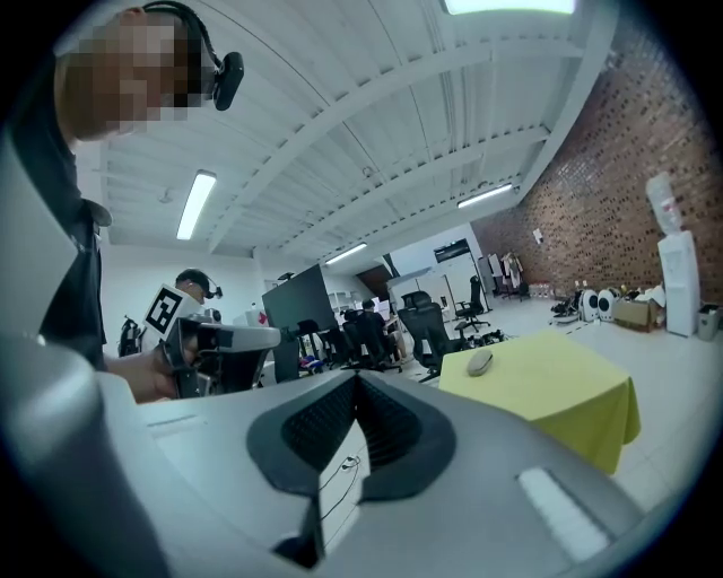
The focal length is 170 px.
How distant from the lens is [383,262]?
16.549ft

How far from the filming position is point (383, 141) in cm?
165.7

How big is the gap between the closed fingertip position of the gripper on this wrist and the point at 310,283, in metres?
1.801

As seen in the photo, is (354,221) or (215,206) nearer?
(215,206)

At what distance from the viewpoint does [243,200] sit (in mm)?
1751

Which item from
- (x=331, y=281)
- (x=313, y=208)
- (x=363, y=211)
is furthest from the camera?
(x=331, y=281)

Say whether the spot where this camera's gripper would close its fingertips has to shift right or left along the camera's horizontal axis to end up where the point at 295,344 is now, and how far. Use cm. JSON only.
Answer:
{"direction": "left", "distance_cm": 69.4}

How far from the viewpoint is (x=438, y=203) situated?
11.450 feet

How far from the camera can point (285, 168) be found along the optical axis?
1693mm

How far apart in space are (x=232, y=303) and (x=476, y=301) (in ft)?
15.508

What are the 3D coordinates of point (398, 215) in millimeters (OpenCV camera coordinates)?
(847, -1614, 3659)

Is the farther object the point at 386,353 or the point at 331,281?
the point at 331,281

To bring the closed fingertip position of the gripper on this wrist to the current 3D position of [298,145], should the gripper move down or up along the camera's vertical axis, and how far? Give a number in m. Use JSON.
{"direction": "up", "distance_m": 1.418}

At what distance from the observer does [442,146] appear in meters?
1.821

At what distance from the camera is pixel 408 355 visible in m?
2.904

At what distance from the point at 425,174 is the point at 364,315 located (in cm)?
228.6

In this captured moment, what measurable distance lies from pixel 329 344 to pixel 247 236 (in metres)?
2.478

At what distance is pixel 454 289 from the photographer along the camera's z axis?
457.3 centimetres

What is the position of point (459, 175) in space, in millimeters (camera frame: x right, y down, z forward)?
(1802, -2027, 2542)

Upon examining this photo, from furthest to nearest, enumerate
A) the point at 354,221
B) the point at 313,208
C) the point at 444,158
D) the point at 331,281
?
the point at 331,281
the point at 354,221
the point at 313,208
the point at 444,158

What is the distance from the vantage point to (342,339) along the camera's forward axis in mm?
2694

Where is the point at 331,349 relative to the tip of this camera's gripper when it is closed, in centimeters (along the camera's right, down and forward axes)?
(-49.2, 102.7, 264.7)

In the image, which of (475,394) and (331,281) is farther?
(331,281)

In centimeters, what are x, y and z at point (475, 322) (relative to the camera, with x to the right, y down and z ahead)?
(244.5, 78.6, 320.7)

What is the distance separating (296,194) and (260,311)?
1842mm

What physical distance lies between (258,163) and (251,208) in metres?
0.842

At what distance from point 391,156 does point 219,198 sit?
2315mm
